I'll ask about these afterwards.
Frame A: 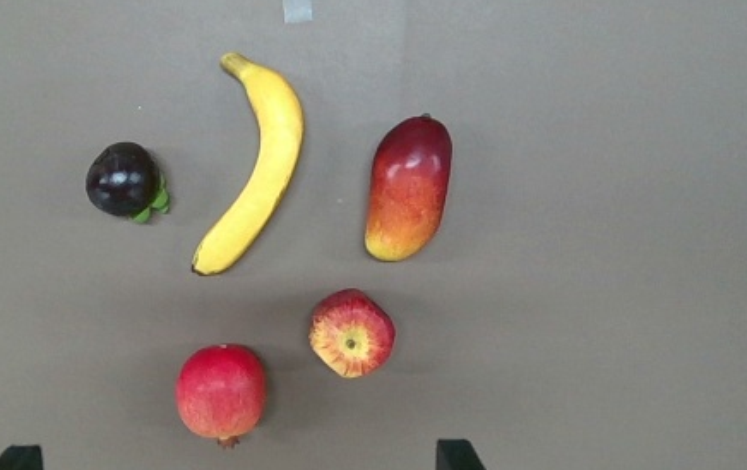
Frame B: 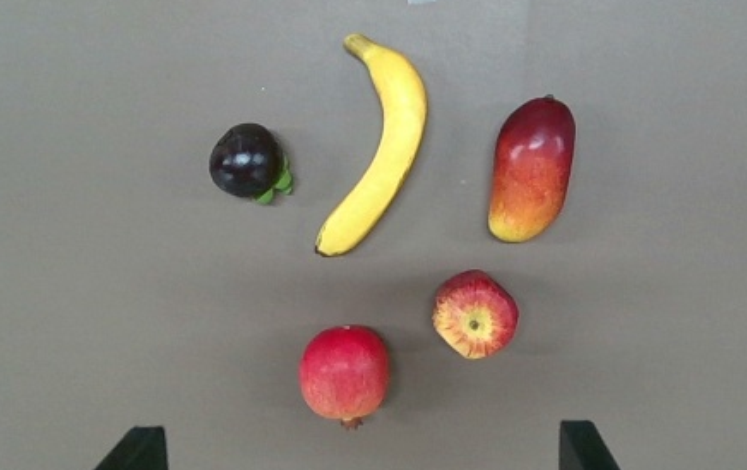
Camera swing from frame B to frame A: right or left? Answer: right
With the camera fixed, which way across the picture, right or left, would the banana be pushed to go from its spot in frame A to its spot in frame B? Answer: right
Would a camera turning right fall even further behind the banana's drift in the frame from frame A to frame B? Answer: no
